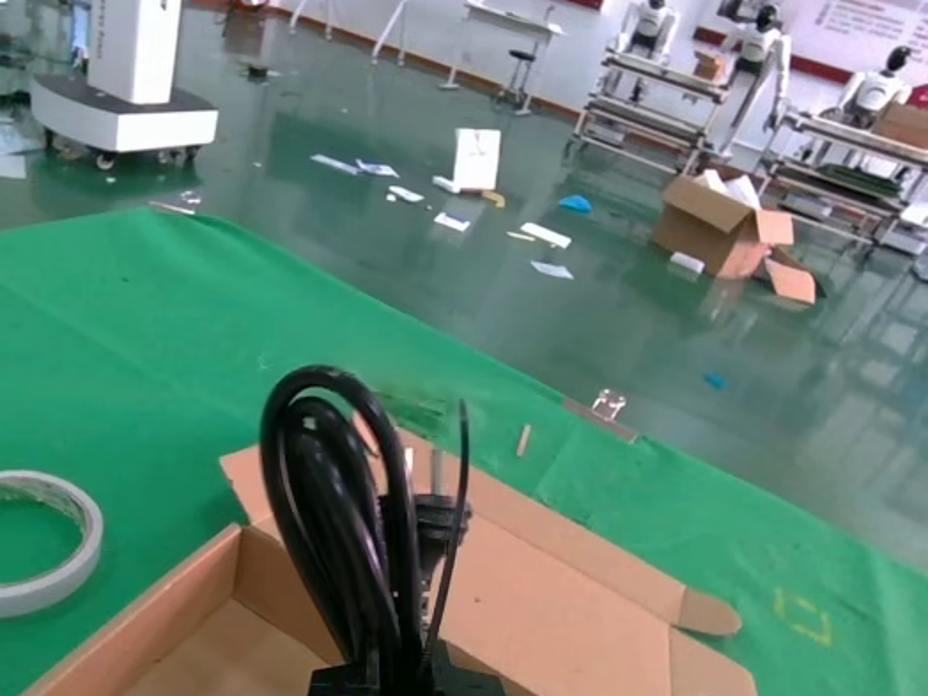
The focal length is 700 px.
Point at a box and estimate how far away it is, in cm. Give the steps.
Position in the image: (705, 225)
Opposite edges: (662, 212), (767, 250)
Size in the image = sqrt((767 - 662)^2 + (250 - 212)^2) = 112 px
Actual size: about 57.4 cm
Depth = focal length * actual size / size in the image = 700 * 57.4 / 112 = 358.8 cm
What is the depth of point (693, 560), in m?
0.52
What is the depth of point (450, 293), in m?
2.85
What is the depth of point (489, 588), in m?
0.40
